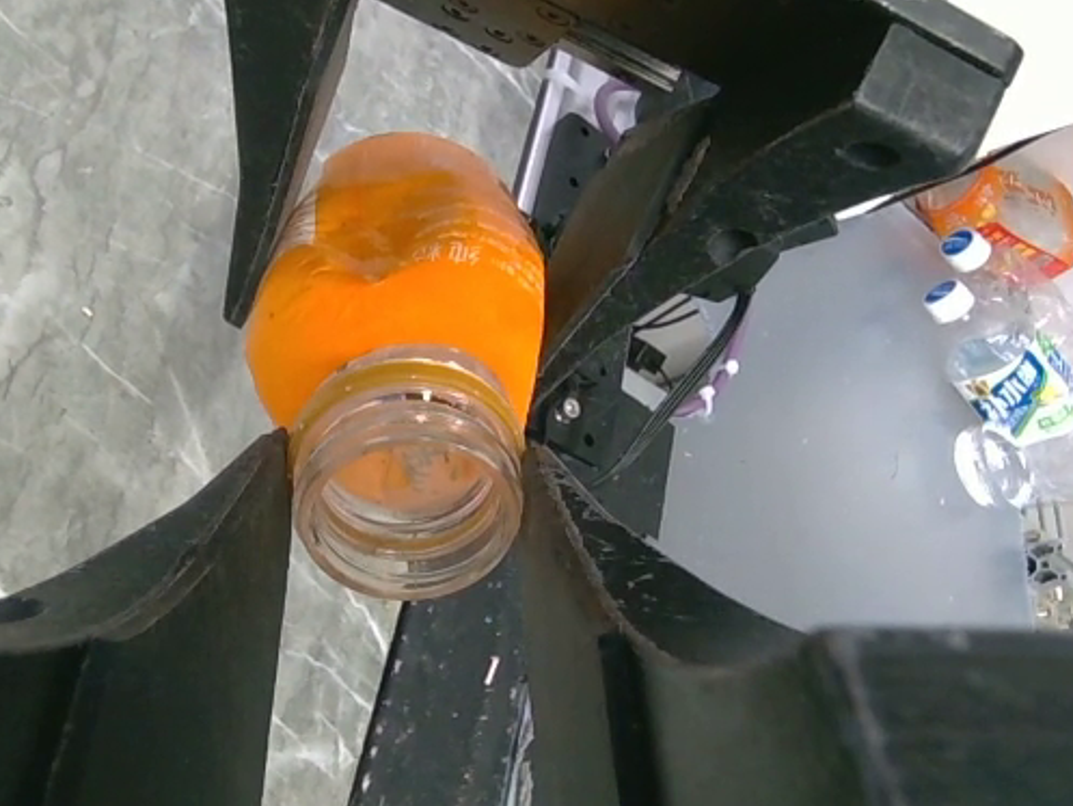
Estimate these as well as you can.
In the camera image, which one lacks the other on its right side: the bottle near (398,312) or the white cap near (951,301)? -> the white cap
If the white cap near (951,301) started tipping sideways toward the bottle near (398,312), which side of the white cap near (951,301), right or left as the camera sees it, would need a brace? -> left
